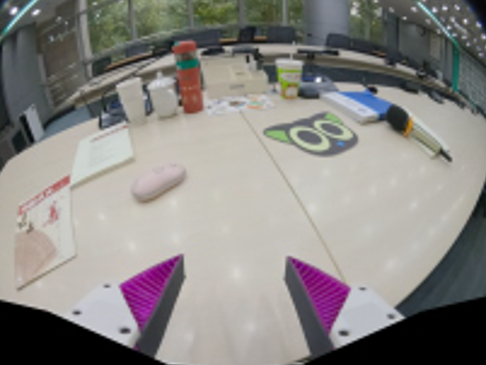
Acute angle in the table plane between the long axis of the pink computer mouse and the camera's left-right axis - 45°
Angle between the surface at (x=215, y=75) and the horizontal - 33°
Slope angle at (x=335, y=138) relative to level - 1°
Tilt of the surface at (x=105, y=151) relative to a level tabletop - 1°
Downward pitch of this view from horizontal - 42°
